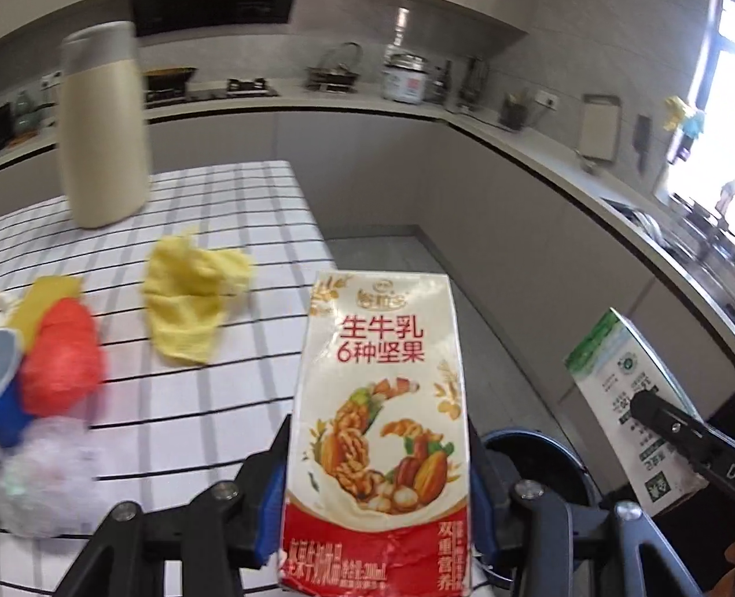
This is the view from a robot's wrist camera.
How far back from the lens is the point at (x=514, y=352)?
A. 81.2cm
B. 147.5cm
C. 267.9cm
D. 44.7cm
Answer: B
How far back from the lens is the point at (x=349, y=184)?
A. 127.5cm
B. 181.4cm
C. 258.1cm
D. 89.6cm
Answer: B
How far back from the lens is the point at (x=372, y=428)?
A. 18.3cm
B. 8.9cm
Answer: B
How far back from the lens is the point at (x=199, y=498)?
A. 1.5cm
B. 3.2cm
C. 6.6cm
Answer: C
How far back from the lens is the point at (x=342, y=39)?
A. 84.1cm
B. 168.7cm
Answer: B
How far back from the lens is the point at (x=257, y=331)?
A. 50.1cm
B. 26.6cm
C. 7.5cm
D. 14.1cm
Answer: B
